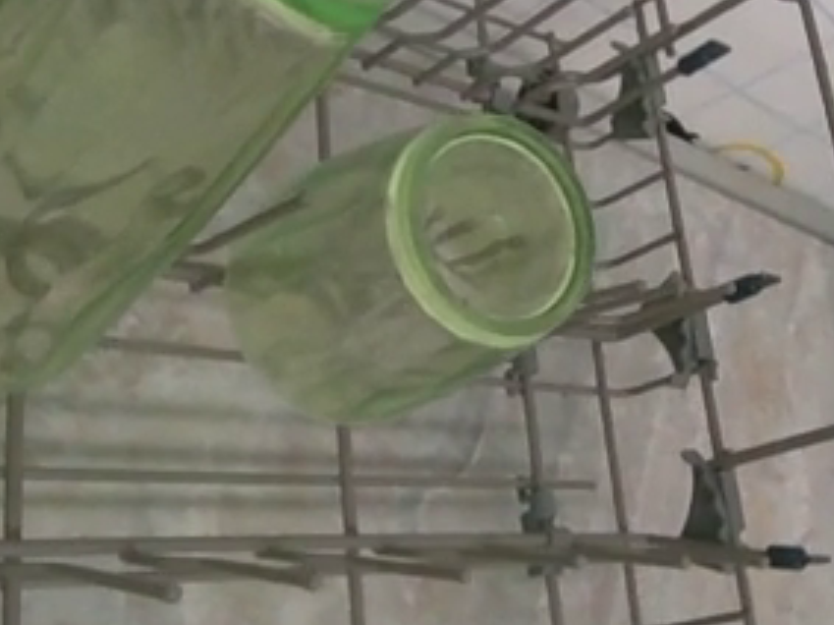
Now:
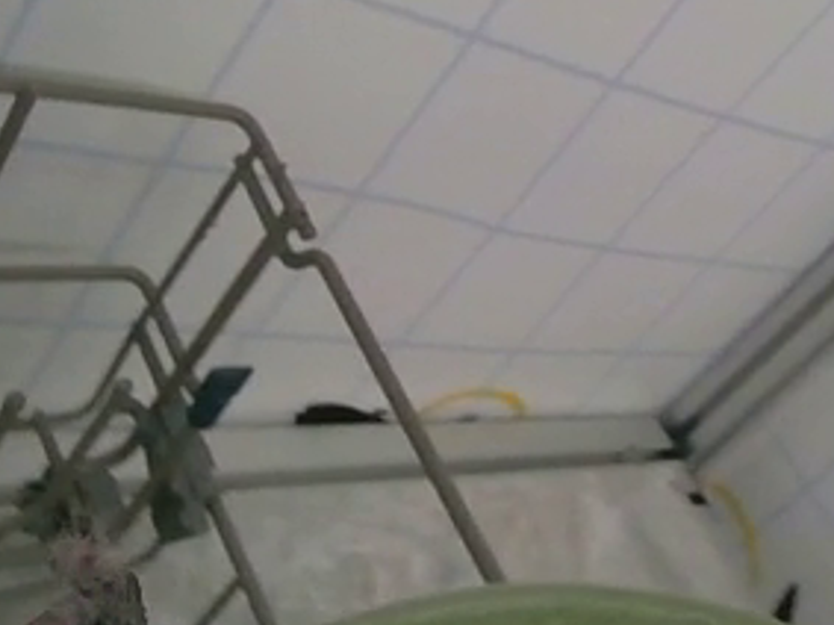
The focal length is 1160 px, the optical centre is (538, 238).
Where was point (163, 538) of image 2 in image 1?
[616, 134]
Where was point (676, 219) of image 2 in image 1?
out of view
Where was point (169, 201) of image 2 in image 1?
out of view
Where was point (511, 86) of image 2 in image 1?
out of view
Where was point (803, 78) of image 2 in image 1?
out of view
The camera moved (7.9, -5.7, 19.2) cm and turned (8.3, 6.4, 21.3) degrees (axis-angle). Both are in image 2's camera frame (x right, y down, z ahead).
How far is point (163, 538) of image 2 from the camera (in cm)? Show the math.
In image 1: (616, 134)
Lens distortion: small
Without the rotation = (616, 134) rotated by (-8.3, -6.4, -21.3) degrees = (477, 301)
Disparity in x = 477 − 163 = 314 px
Pixels from centre = 477 − 538 = -61 px
Depth = (focal length × move right − pixels from centre × move ahead) / disparity = (1160 × 7.9 − (-61) × 19.2) / 314 = (9164 − (-1171.2)) / 314 = 10335.2 / 314 = 32.9 cm
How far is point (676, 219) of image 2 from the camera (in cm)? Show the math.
In image 1: out of view, so can't triangulate
Estimated depth ≈ 52.3 cm
